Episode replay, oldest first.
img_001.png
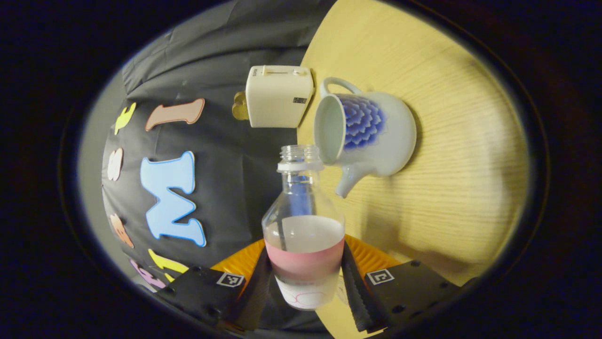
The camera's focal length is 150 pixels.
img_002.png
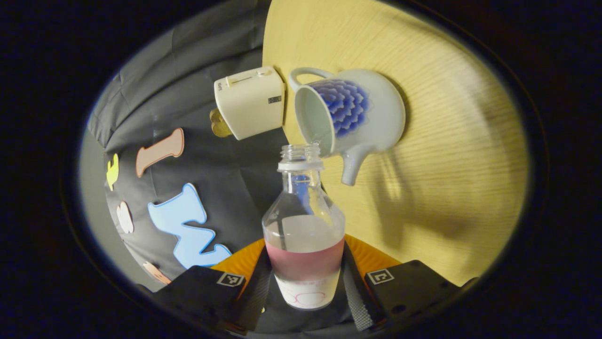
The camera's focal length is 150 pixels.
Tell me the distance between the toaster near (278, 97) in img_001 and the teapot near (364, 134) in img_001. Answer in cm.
Approx. 30.0 cm.
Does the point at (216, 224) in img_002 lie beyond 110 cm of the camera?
No.
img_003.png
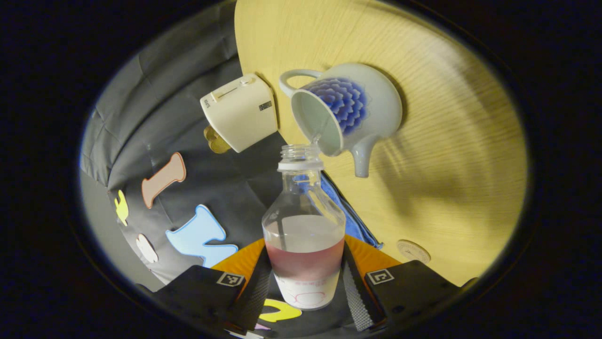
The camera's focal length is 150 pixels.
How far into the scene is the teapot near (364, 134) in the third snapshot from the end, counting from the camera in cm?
Approx. 9.4 cm.
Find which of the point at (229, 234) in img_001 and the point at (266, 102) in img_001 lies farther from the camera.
The point at (229, 234) in img_001.
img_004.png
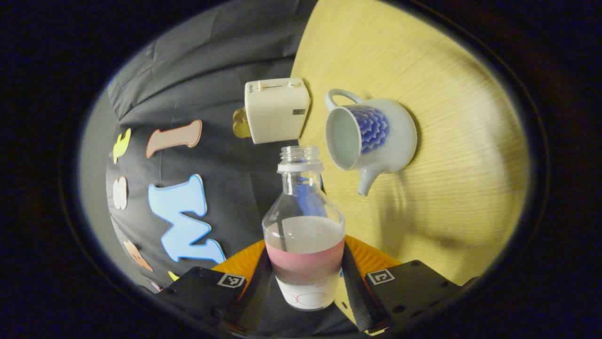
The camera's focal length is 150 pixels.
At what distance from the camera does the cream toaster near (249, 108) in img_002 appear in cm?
Approx. 32.1 cm.
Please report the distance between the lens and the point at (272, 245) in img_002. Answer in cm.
Approx. 9.4 cm.
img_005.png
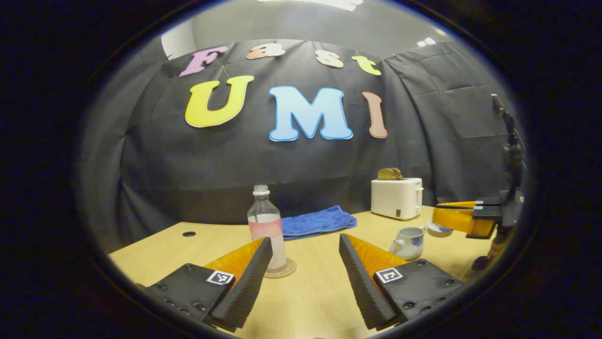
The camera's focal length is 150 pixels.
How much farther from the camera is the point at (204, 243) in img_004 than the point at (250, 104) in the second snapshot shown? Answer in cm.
9.2 cm.
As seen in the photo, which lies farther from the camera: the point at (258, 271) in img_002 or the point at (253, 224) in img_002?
The point at (253, 224) in img_002.
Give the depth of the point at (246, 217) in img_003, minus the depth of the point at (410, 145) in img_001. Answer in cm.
37.6 cm.
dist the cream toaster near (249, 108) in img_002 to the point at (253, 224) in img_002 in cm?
Approx. 41.1 cm.
